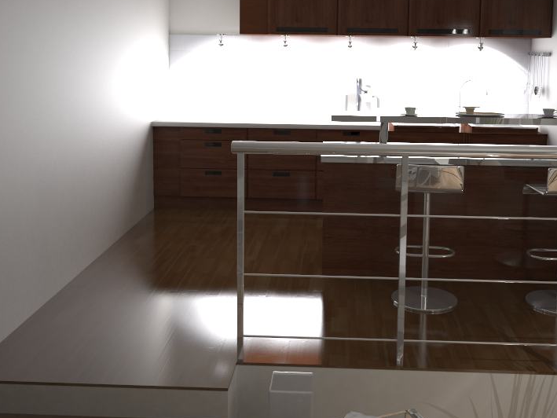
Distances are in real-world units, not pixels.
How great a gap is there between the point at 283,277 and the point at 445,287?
3.37 feet

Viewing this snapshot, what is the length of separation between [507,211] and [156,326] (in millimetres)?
2275

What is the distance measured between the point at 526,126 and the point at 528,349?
127 inches

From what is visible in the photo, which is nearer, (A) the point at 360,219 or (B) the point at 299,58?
(A) the point at 360,219

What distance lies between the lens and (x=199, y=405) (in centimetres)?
318

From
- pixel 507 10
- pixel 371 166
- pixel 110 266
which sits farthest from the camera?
pixel 507 10

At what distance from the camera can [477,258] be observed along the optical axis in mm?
4480

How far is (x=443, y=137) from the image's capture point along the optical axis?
5992 millimetres

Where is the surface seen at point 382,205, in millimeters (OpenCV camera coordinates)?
(670, -25, 4454)

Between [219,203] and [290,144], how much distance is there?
3256 mm

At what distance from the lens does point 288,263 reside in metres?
4.83

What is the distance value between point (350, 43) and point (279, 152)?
3138mm

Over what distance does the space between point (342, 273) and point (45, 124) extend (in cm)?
206

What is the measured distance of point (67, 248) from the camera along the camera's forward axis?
4398 millimetres

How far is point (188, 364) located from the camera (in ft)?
11.0

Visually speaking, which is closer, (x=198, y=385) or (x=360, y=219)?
(x=198, y=385)

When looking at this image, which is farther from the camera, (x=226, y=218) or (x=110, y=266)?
(x=226, y=218)

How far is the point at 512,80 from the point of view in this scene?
6418 mm

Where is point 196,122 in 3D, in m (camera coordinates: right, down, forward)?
(-0.73, -0.77, 6.11)

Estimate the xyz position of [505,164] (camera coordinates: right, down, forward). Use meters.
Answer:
(1.44, -0.28, 4.31)

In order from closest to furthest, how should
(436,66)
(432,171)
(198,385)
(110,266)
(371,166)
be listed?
(198,385), (432,171), (371,166), (110,266), (436,66)

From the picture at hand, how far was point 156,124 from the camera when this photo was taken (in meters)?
6.15

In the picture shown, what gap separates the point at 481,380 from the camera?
3305mm
